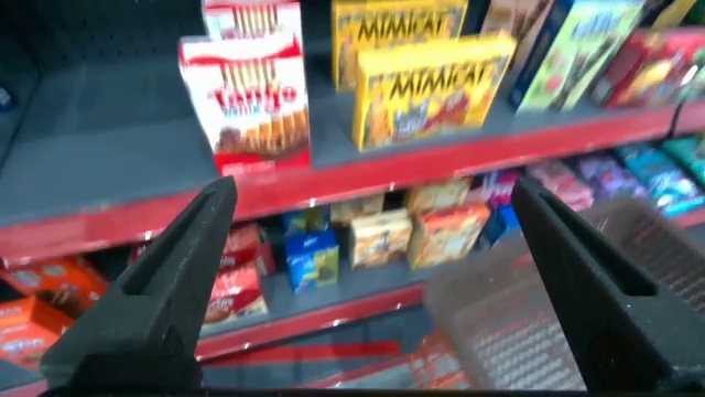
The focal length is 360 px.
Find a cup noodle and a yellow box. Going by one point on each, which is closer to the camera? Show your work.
Cup noodle: at (243, 76), depth ≈ 30.9 cm
Yellow box: at (430, 82), depth ≈ 38.8 cm
Depths: 30.9 < 38.8
Closer to the camera: cup noodle
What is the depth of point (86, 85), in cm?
51.3
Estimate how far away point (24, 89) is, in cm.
49.9
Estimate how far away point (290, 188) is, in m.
0.415
